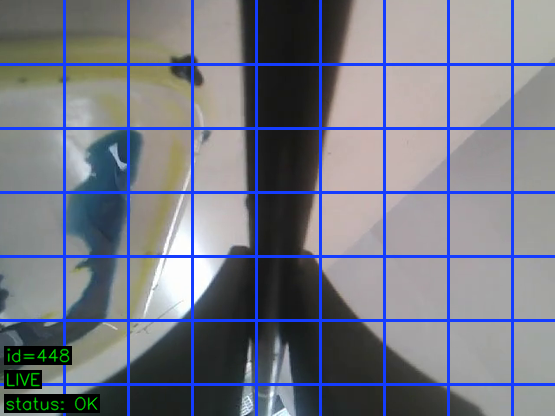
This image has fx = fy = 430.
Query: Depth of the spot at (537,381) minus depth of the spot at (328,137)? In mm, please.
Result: 232 millimetres
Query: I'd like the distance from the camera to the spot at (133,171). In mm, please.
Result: 126 millimetres
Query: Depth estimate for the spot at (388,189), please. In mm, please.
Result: 379 millimetres
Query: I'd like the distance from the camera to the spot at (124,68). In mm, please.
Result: 92 millimetres
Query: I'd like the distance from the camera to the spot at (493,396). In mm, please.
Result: 467 millimetres
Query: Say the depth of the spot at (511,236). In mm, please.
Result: 428 millimetres
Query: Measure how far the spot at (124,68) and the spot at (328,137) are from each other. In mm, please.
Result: 121 millimetres
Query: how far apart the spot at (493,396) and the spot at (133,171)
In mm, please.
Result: 497 millimetres
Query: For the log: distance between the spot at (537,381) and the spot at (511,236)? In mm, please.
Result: 148 millimetres
